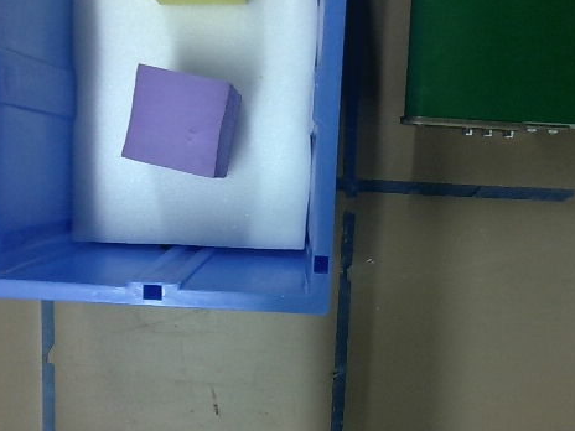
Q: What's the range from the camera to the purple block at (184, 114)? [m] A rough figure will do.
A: It's roughly 0.36m from the lens.
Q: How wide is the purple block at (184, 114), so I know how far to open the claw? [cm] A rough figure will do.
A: I'd put it at 7cm.
